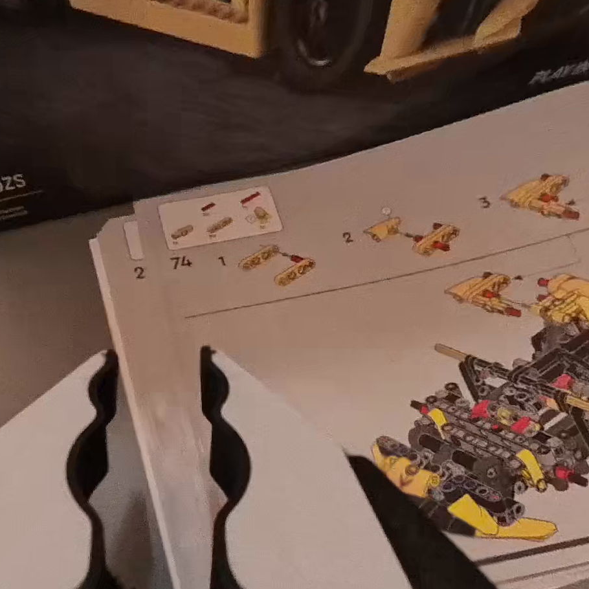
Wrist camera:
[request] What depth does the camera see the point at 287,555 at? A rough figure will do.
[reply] The distance between the camera and the point at 287,555 comes out to 7 cm.
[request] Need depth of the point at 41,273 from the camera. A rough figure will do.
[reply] From the viewpoint of this photo, the point at 41,273 is 22 cm away.
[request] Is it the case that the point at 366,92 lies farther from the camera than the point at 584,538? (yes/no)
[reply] Yes.
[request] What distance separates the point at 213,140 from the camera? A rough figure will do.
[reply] The scene depth at the point at 213,140 is 24 cm.
